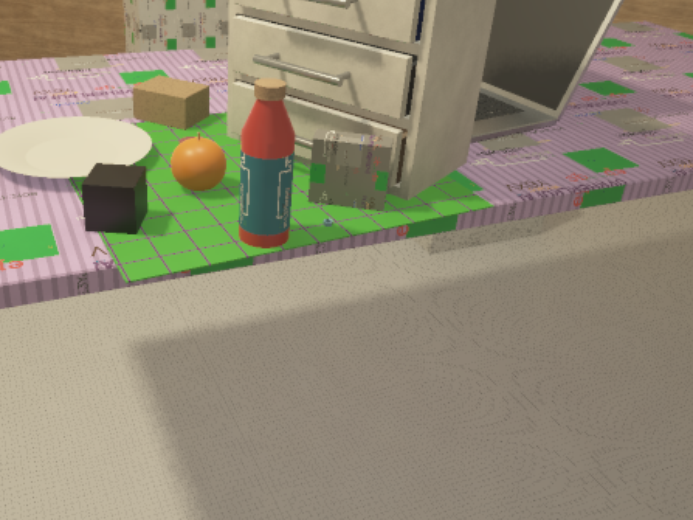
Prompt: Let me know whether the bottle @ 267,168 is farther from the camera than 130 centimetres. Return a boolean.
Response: false

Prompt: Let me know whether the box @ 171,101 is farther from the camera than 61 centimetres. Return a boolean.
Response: true

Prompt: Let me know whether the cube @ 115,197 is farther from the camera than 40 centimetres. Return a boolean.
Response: true

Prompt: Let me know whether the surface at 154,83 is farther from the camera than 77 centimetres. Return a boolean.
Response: true

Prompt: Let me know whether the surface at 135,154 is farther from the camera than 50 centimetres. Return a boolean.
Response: true

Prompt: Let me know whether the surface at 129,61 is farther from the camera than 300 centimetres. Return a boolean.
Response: false

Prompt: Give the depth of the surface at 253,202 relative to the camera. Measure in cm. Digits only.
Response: 73.7

